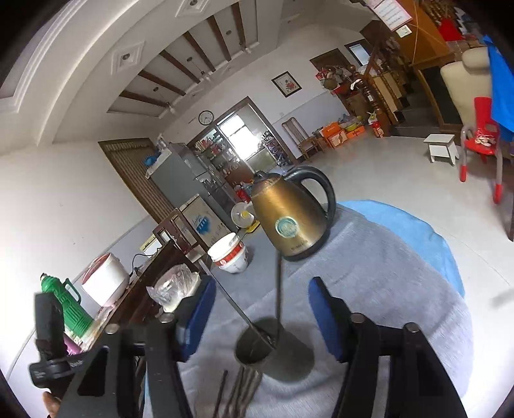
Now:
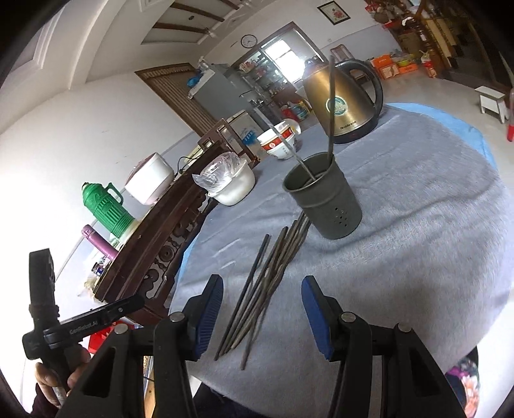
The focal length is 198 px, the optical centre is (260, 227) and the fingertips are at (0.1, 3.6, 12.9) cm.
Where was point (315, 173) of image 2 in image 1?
[264, 332]
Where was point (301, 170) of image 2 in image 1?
[250, 332]
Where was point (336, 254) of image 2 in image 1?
[291, 401]
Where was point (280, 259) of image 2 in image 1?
[241, 398]
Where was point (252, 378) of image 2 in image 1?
out of view
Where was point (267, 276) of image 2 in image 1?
[232, 413]
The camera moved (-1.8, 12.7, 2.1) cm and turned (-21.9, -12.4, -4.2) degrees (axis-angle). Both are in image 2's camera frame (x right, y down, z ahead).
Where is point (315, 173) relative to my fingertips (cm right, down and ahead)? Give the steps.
In image 1: (264, 332)
Lens distortion: too large to triangulate
Depth by eye ≈ 27.1 cm
Right of the camera ≈ 8.0 cm
Down from the camera ≈ -7.8 cm
Offset = (right, down, depth) - fingertips = (8.0, -7.8, 27.1) - (0.1, 3.6, 12.9) = (7.9, -11.4, 14.2) cm
If I closed now, would that point be between the fingertips? no
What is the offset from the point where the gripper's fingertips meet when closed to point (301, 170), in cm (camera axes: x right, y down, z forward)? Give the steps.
In image 1: (250, 332)
Lens distortion: too large to triangulate
Depth by eye ≈ 27.3 cm
Right of the camera ≈ 6.0 cm
Down from the camera ≈ -8.1 cm
Offset = (right, down, depth) - fingertips = (6.0, -8.1, 27.3) - (0.1, 3.6, 12.9) = (5.9, -11.7, 14.4) cm
If I closed now, would that point be between the fingertips? no
